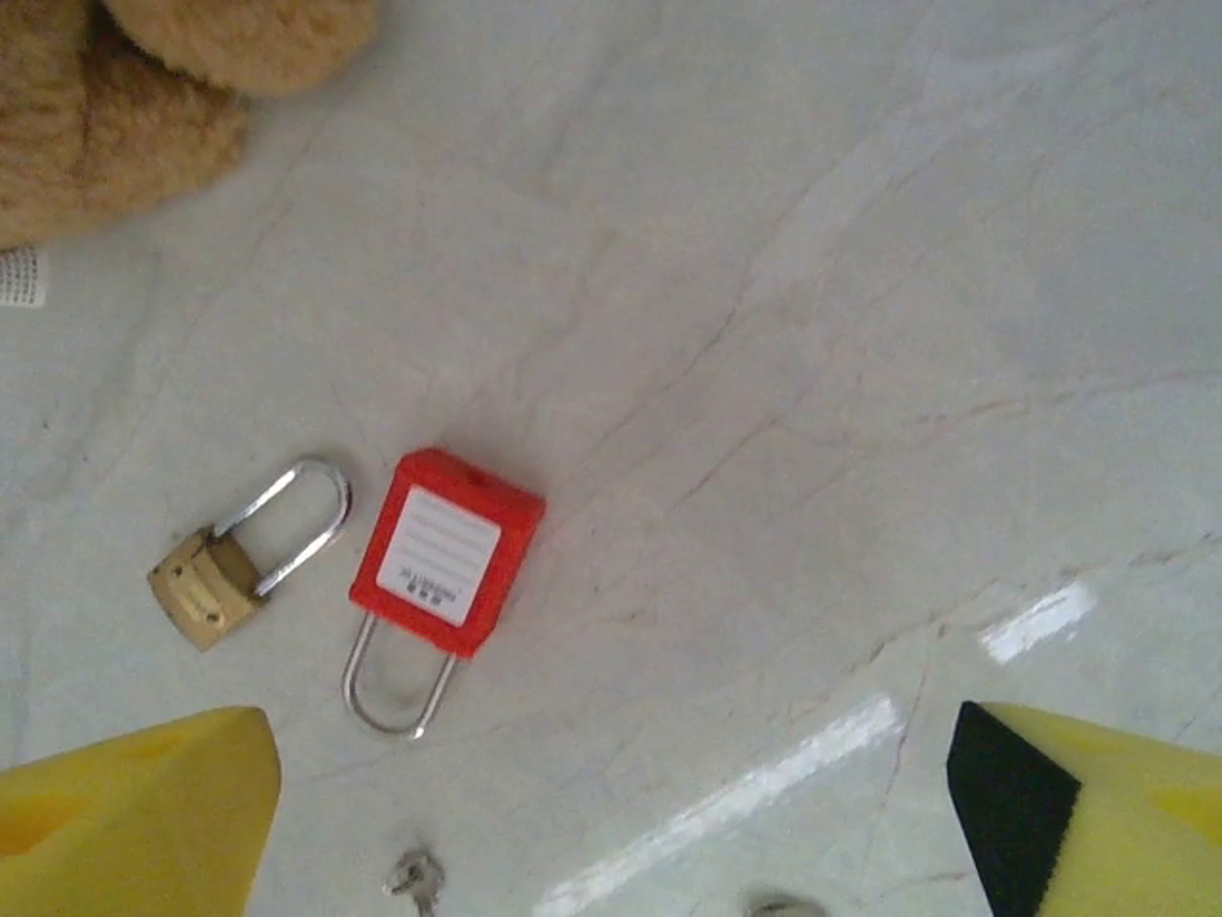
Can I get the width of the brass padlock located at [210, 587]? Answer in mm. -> About 25 millimeters
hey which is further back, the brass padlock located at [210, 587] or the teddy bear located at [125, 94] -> The brass padlock
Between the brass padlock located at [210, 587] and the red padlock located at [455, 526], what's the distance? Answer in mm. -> About 85 millimeters
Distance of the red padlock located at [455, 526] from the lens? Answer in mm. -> About 196 millimeters
